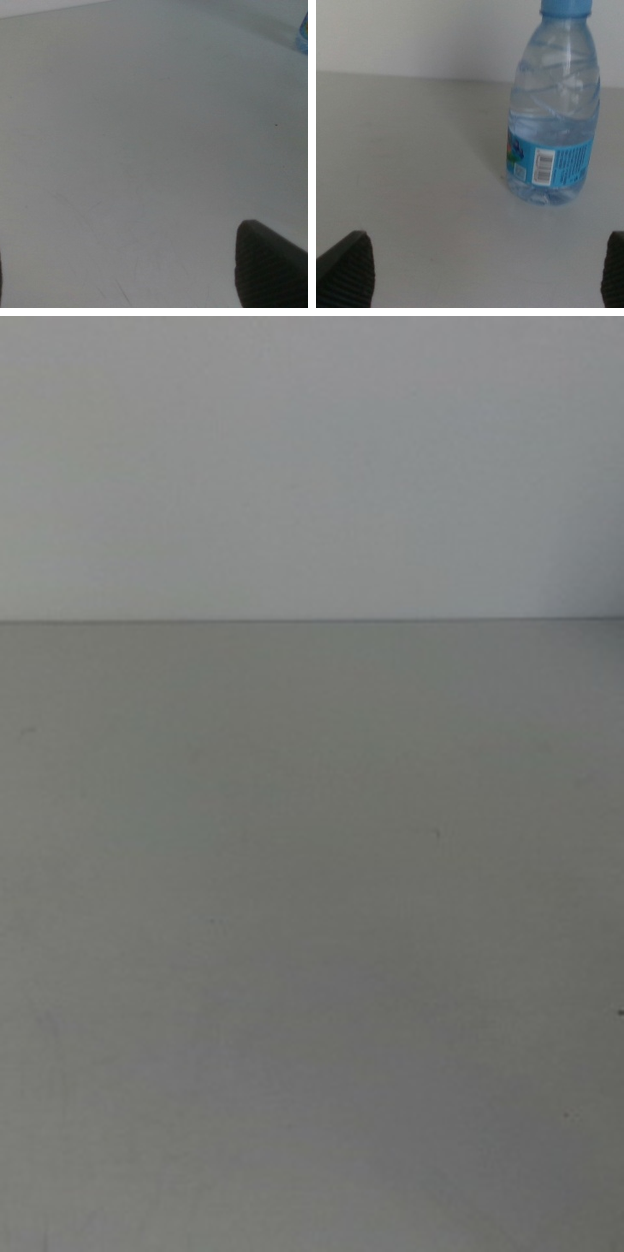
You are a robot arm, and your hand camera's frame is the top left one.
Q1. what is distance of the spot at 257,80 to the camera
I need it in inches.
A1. About 22.8 in from the camera.

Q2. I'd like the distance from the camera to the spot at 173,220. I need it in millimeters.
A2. 408 mm or so.

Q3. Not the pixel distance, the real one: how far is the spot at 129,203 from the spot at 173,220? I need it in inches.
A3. They're about 1.9 in apart.

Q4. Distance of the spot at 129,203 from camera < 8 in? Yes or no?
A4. no

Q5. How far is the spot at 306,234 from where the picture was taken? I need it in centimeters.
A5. It's roughly 42.1 cm from the lens.

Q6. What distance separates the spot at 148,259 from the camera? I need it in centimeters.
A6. Approximately 37.6 cm.

